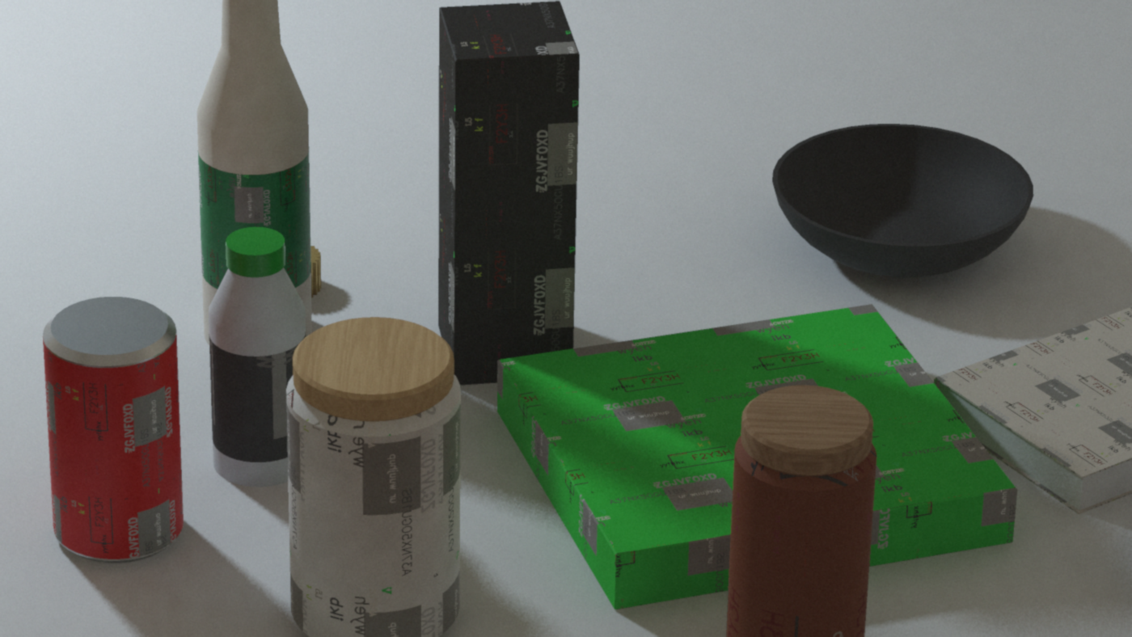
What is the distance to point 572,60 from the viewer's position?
2066 mm

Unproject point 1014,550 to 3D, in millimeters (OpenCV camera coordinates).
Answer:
(229, 119, 2022)

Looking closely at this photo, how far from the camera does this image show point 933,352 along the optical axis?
2.19 m

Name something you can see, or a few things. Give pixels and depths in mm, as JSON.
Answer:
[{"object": "jar", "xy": [801, 516], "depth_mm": 1845}, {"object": "can", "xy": [113, 428], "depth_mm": 1953}]

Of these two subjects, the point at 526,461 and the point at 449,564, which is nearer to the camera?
the point at 449,564

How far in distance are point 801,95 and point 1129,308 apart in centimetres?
34.5

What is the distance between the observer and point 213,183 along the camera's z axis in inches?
83.80

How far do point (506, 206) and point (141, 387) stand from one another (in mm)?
254

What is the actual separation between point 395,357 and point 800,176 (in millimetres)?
492

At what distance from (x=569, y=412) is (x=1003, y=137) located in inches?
18.57

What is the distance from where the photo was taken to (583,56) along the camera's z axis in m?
2.51

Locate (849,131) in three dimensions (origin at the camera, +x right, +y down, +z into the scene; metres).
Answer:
(0.167, -0.110, 2.336)

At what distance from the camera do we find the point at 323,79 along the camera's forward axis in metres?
2.47

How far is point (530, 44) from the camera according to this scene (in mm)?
2072

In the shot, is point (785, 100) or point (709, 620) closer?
point (709, 620)

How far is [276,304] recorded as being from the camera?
201.8cm

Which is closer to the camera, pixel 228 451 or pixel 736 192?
pixel 228 451

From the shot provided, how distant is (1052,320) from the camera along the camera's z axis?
2.23 m
